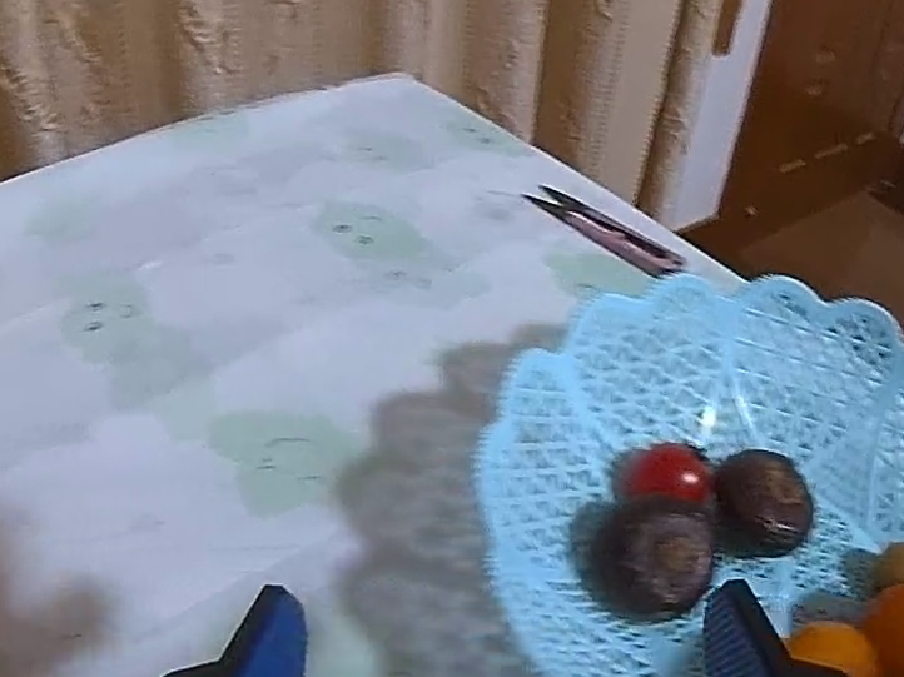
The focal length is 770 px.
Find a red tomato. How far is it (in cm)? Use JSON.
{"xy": [661, 472], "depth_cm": 24.9}
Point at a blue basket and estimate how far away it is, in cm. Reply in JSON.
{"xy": [898, 438], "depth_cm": 27.5}
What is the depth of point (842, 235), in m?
1.98
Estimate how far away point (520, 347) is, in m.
0.33
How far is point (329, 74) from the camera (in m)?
0.76
